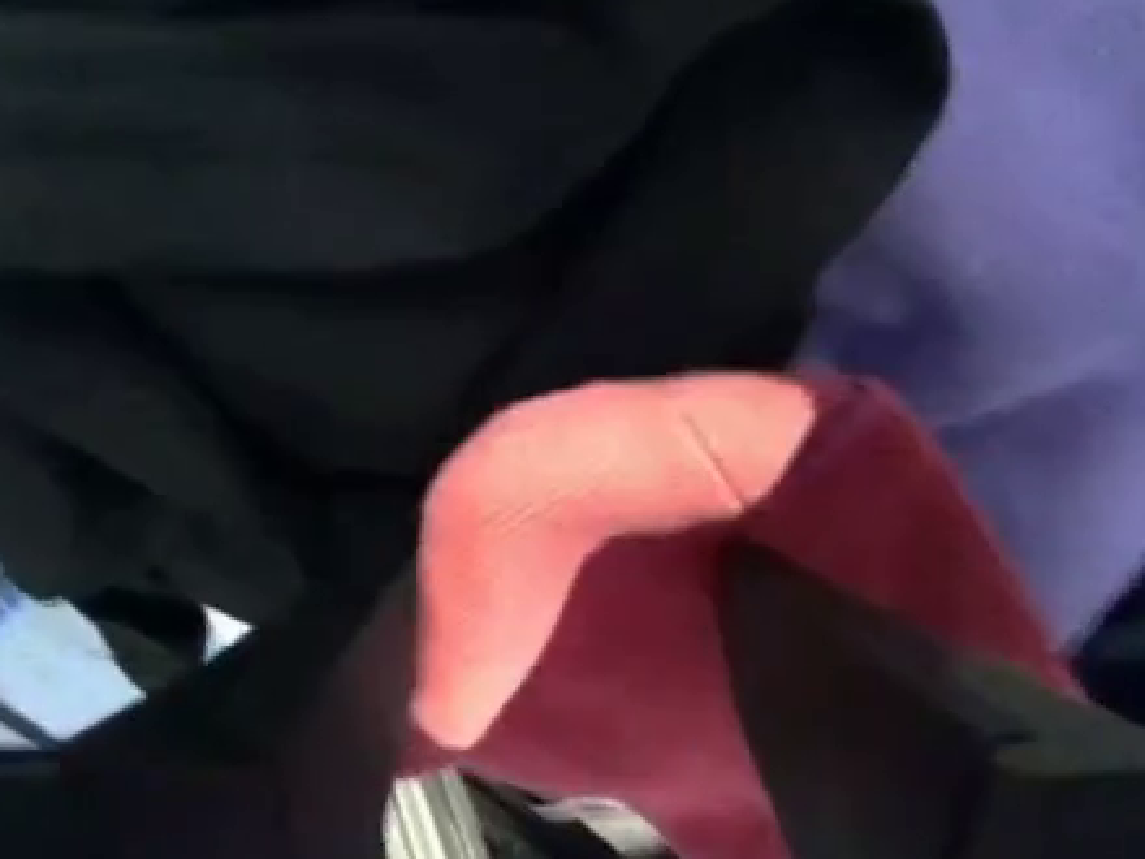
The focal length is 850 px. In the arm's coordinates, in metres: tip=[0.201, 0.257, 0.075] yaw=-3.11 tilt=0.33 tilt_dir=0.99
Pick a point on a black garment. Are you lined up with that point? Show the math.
Black garment: pixel (214, 245)
Where the gripper would land: (575, 570)
Error right in the image: about -0.048 m
Error up in the image: about 0.037 m
Image right, in the arm's axes = (cos(yaw), sin(yaw)) = (cos(-3.11), sin(-3.11)) = (-1.000, -0.032)
Image up, in the arm's axes = (-sin(yaw), cos(yaw)) = (0.032, -1.000)
Move = error right * image right + error up * image up = -0.048 * (-1.000, -0.032) + 0.037 * (0.032, -1.000) = (0.049, -0.035) m
Target = tip + move = (0.201, 0.257) + (0.049, -0.035) = (0.250, 0.222) m
Distance to move = sqrt(0.049^2 + (-0.035)^2) = 0.060 m
Lined up (within 0.02 m)? 0.060 >= 0.02, so no
